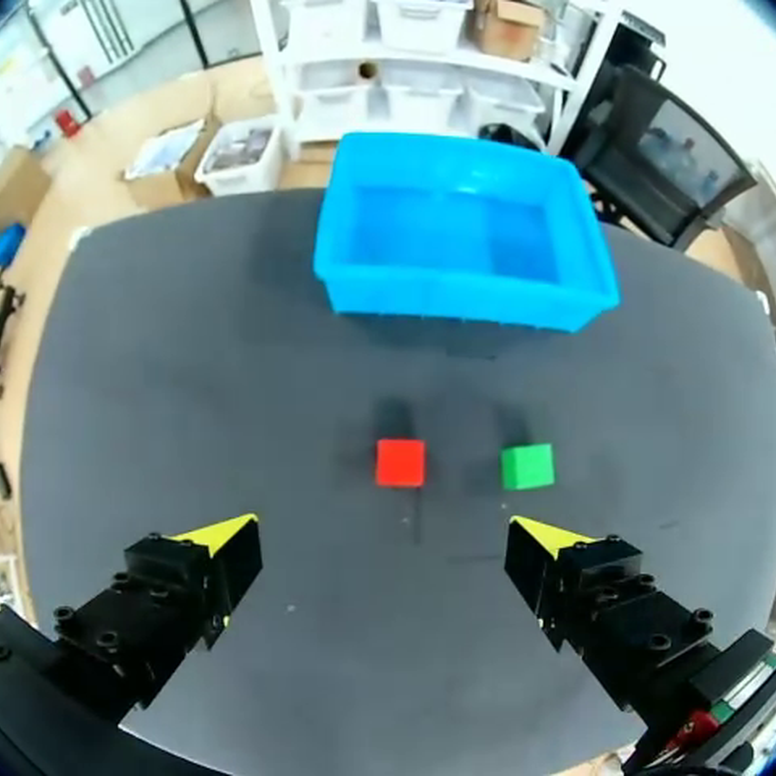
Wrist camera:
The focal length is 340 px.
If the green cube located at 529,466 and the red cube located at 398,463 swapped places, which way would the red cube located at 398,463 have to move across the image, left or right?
Right
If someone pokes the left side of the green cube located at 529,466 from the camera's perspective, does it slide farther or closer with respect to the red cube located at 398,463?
Farther
